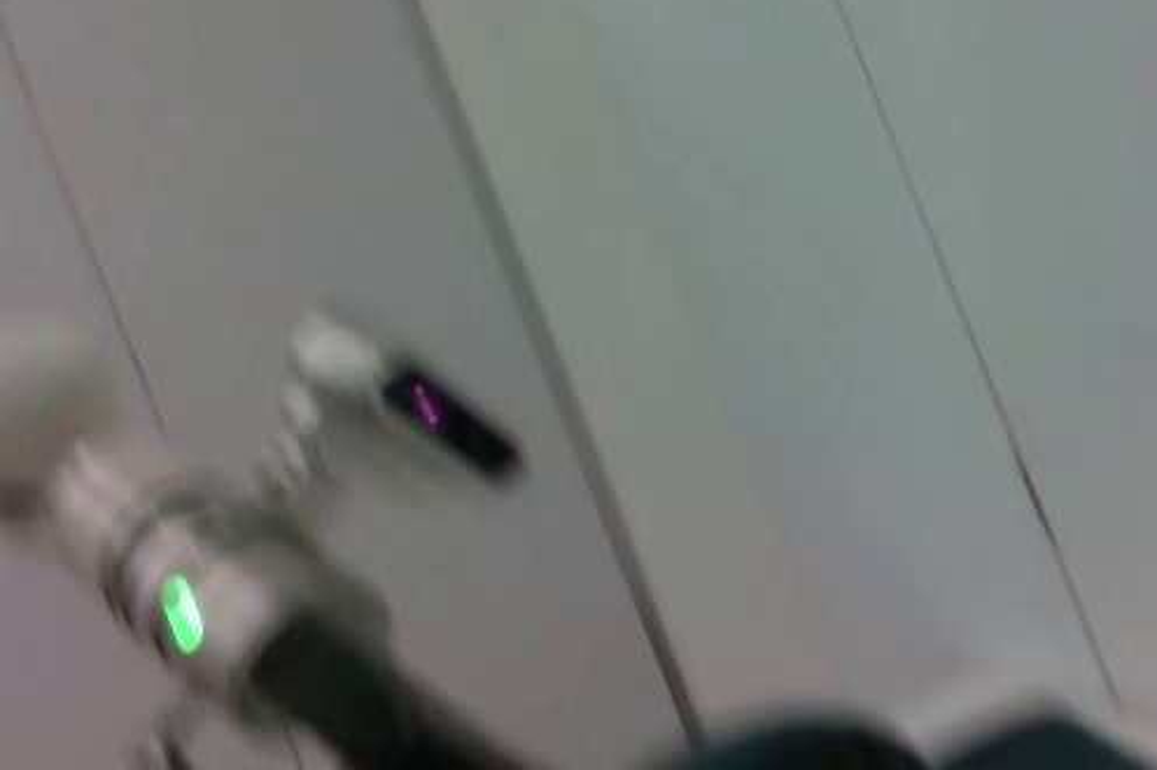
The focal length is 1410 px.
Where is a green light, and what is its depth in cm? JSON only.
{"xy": [183, 617], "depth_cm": 47.9}
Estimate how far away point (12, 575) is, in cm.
142.3
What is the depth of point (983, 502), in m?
0.830
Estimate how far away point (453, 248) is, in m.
1.558
